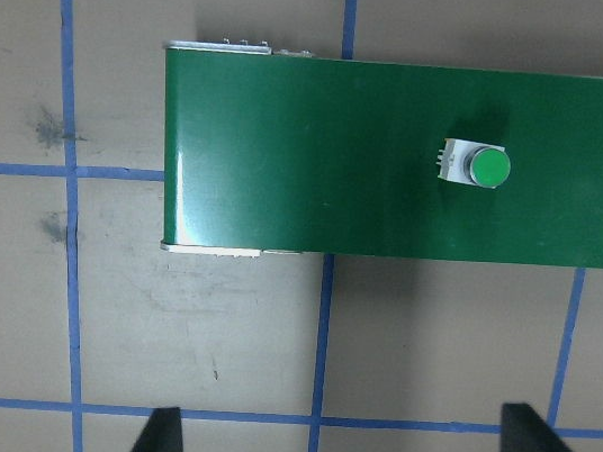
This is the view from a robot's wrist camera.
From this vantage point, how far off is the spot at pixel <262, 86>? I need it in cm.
That's 39.4 cm.
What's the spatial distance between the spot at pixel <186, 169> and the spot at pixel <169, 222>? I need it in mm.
That's roughly 45 mm.
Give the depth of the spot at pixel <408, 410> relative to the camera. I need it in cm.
53.0 cm from the camera.
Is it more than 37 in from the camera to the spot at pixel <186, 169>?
No.
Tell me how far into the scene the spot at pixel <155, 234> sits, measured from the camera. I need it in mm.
487 mm or so.
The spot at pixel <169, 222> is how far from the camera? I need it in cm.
Estimated at 41.4 cm.
